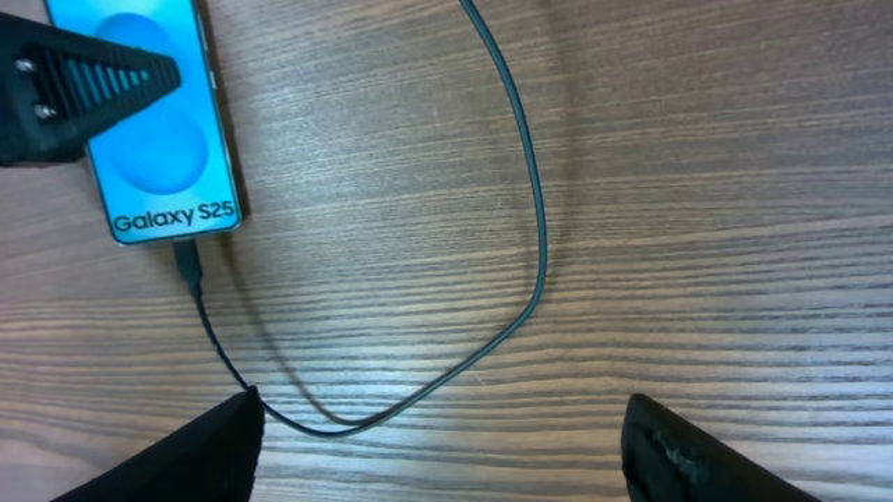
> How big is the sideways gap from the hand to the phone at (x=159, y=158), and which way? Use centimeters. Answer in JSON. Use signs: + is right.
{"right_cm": -16.0}
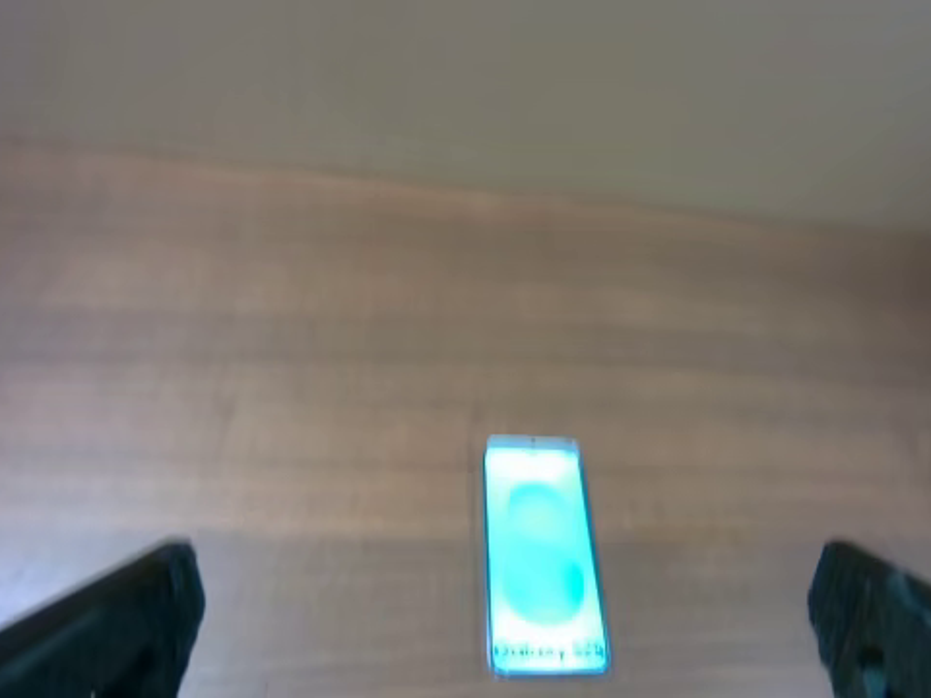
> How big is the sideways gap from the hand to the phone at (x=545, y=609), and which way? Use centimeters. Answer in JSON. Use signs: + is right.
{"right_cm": 2.0}
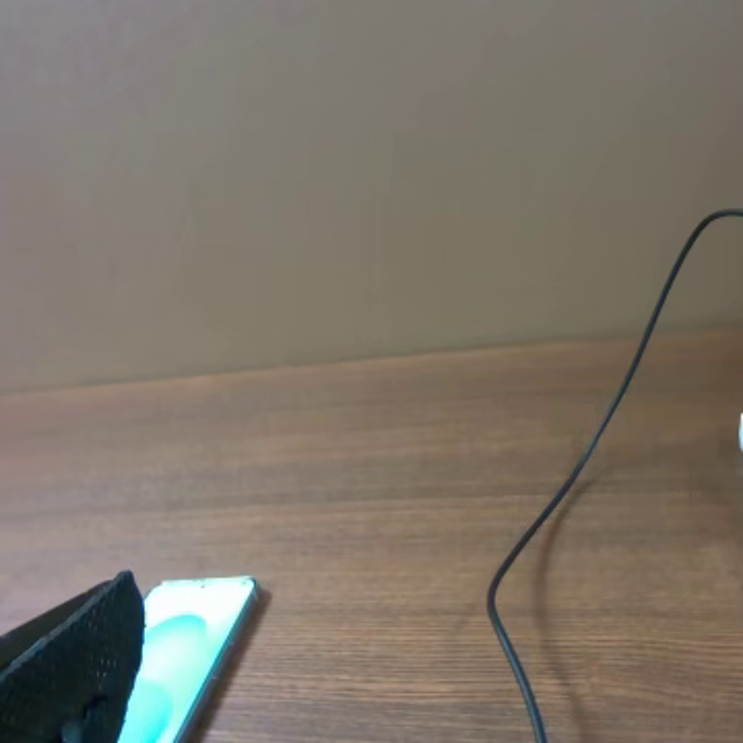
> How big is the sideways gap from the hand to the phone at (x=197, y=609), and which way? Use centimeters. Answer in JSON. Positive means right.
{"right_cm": -14.8}
